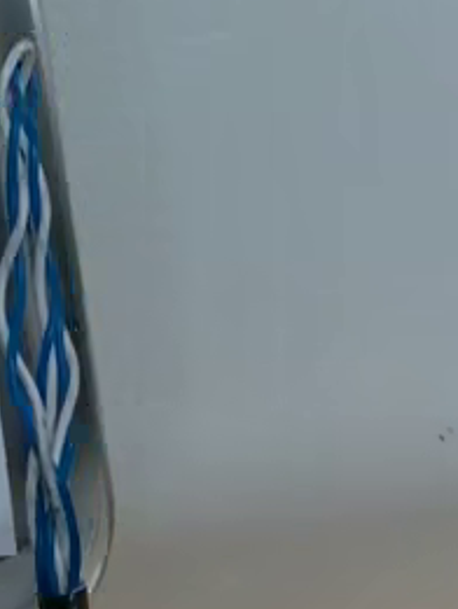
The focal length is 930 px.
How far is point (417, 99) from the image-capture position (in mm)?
279

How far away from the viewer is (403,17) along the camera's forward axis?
10.84 inches

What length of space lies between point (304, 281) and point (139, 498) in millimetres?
80

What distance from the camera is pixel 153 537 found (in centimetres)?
27.5

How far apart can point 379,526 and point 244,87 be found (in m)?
0.138

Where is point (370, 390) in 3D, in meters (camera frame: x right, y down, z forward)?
(0.042, 0.027, 0.285)

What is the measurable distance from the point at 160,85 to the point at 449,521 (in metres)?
0.159

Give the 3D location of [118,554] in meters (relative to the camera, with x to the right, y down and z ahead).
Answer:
(-0.033, 0.076, 0.273)

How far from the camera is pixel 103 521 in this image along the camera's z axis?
238mm

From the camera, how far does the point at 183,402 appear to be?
0.273 m

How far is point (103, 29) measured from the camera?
0.257 metres

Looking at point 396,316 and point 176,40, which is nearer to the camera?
point 176,40

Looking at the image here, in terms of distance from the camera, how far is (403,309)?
285 mm

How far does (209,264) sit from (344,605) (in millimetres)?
116

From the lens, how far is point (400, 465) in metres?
0.290

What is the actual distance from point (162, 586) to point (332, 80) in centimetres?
15.6

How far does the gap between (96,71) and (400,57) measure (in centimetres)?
8.6

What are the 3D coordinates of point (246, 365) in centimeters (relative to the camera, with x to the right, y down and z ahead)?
(0.5, 1.8, 27.6)

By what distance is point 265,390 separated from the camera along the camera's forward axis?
27.8 cm
